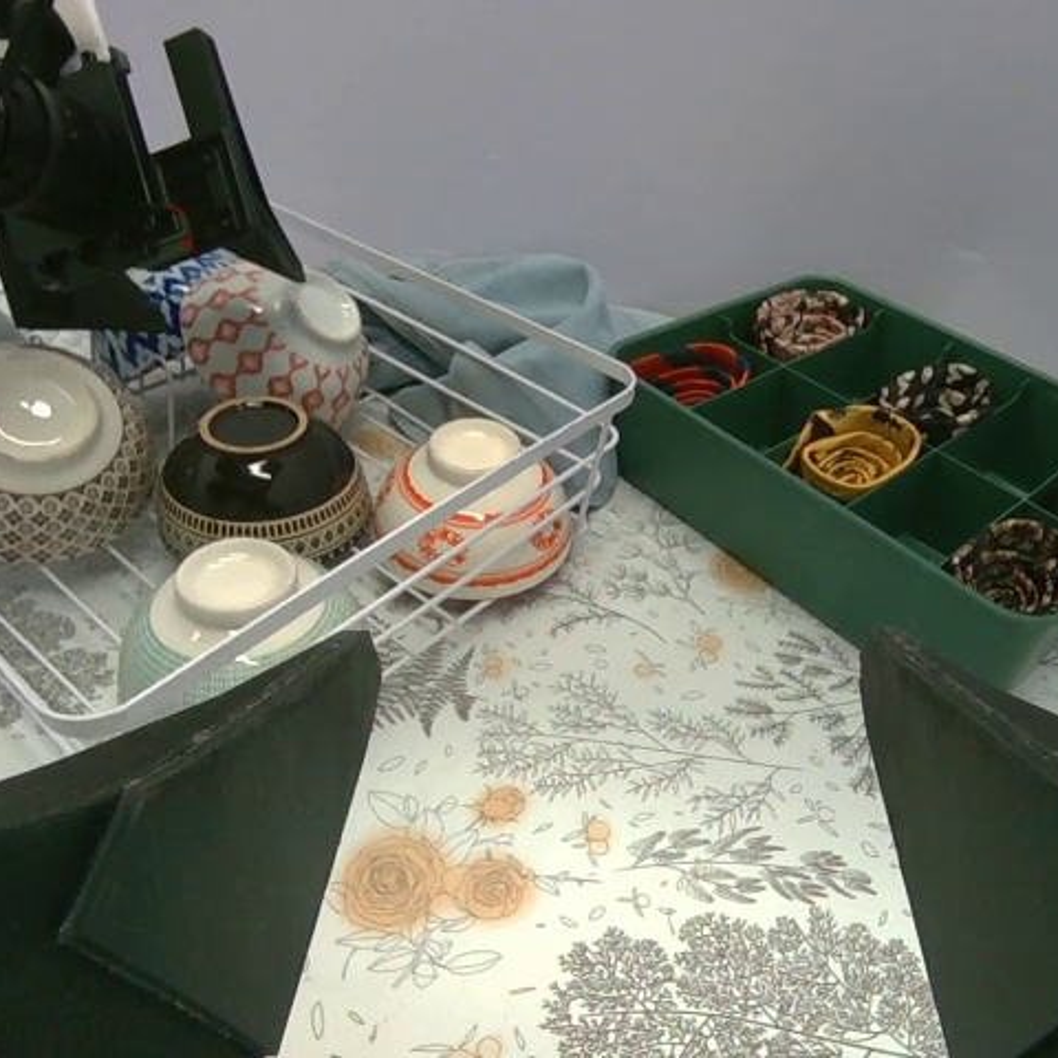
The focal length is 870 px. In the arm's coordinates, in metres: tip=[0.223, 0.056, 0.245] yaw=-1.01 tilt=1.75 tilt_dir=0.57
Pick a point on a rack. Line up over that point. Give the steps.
Rack: at (3, 607)
Going straight down, the gripper lands: below the picture
Gap right in the picture ≈ -0.306 m
Gap up in the picture ≈ 0.217 m
Picture right, in the arm's axes = (cos(yaw), sin(yaw)) = (cos(-1.01), sin(-1.01)) = (0.532, -0.847)
Picture up, in the arm's axes = (-sin(yaw), cos(yaw)) = (0.847, 0.532)
Move = gap right * picture right + gap up * picture up = -0.306 * (0.532, -0.847) + 0.217 * (0.847, 0.532) = (0.021, 0.375) m
New position = tip + move = (0.223, 0.056) + (0.021, 0.375) = (0.244, 0.431) m
Distance to move = sqrt(0.021^2 + 0.375^2) = 0.376 m
Lined up before moving (within 0.02 m)? 0.376 >= 0.02, so no
